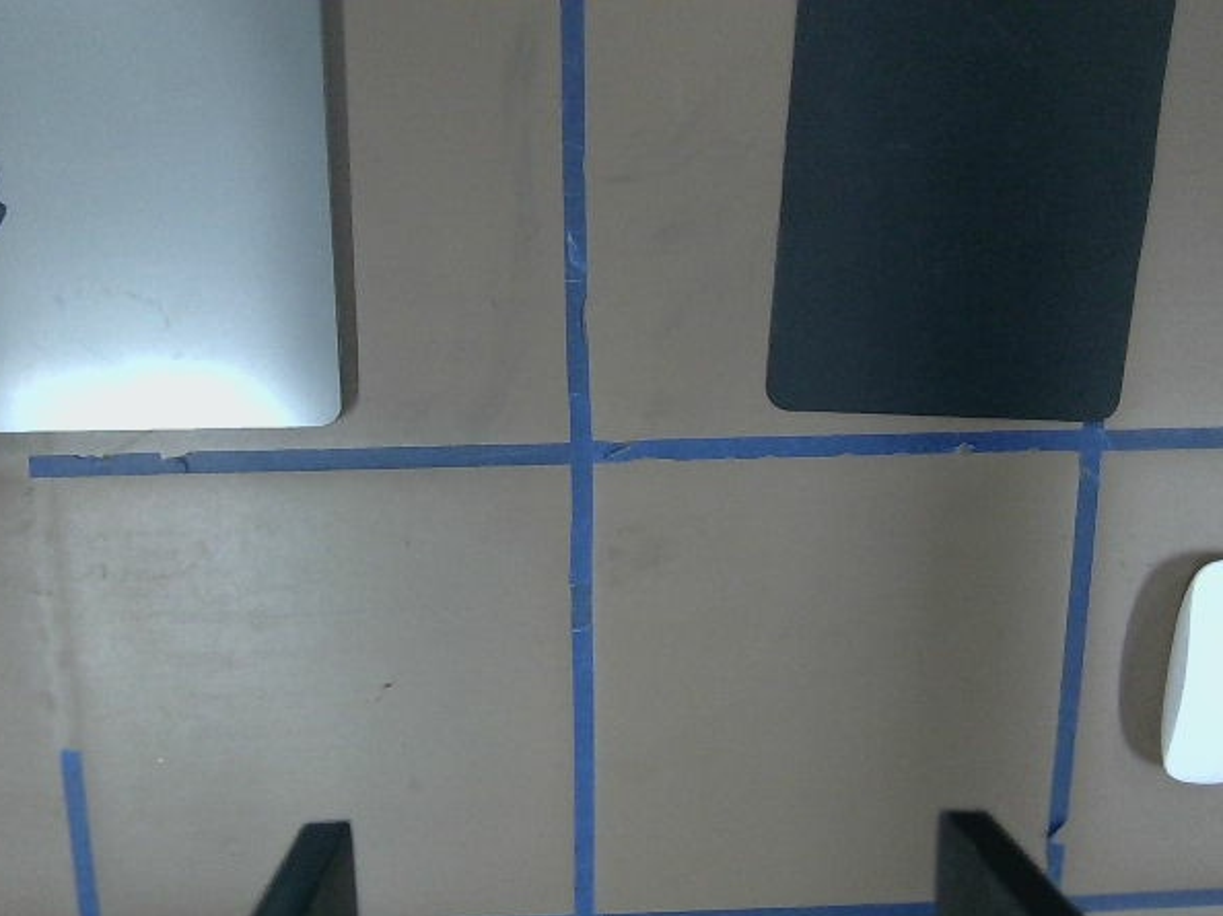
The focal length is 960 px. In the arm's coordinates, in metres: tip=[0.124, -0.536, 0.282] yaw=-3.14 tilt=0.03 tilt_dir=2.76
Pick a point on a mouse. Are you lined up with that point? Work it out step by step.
Mouse: pixel (1193, 696)
Going straight down, the gripper lands at: (580, 541)
Gap right in the image ~ 0.298 m
Gap up in the image ~ -0.083 m
Image right, in the arm's axes = (cos(yaw), sin(yaw)) = (cos(-3.14), sin(-3.14)) = (-1.000, -0.002)
Image up, in the arm's axes = (-sin(yaw), cos(yaw)) = (0.002, -1.000)
Move = gap right * image right + gap up * image up = 0.298 * (-1.000, -0.002) + (-0.083) * (0.002, -1.000) = (-0.298, 0.082) m
Goal = tip + move = (0.124, -0.536) + (-0.298, 0.082) = (-0.174, -0.454) m
Length of the move = sqrt((-0.298)**2 + 0.082**2) = 0.309 m
Lined up (within 0.02 m)? 0.309 >= 0.02, so no
